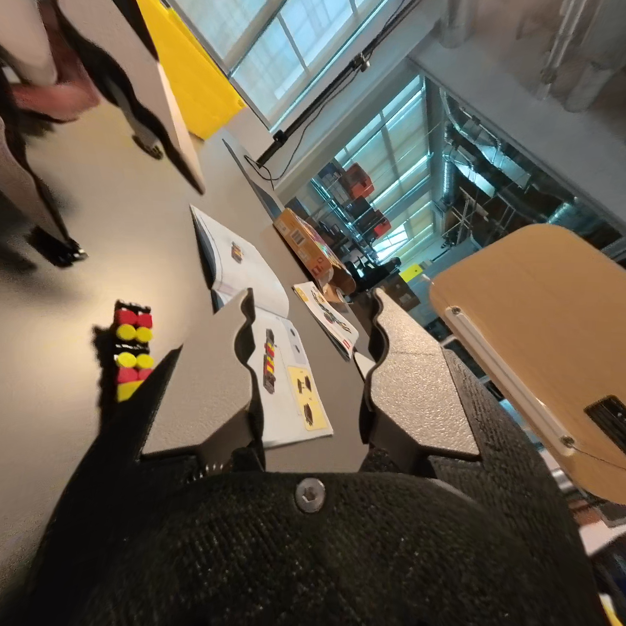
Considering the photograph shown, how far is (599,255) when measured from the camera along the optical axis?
379 mm

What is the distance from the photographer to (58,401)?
0.102 m

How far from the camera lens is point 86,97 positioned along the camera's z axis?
0.567 feet

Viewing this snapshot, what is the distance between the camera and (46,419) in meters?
0.097

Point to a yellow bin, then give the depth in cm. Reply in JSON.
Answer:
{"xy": [193, 74], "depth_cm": 37.1}

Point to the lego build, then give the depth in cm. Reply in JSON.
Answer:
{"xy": [132, 350], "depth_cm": 13.1}

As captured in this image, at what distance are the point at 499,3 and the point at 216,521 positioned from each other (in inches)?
166.97

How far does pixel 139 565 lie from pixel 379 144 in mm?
5256

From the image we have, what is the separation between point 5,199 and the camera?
0.134 metres

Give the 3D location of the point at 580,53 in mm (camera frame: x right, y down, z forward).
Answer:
(1868, -1813, 1836)

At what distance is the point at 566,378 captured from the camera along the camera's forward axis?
33.3 cm

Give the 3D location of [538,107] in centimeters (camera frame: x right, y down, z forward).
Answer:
(199.6, -181.7, 232.5)

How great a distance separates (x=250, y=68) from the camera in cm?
260.5

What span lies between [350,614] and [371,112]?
4110mm

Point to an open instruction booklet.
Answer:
(257,304)

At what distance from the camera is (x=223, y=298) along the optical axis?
0.728ft

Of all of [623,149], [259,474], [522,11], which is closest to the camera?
[259,474]

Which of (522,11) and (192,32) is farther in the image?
(522,11)

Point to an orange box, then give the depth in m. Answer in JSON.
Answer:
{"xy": [306, 245], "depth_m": 0.506}

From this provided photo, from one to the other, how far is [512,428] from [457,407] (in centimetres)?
1.3

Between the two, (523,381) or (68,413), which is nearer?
(68,413)
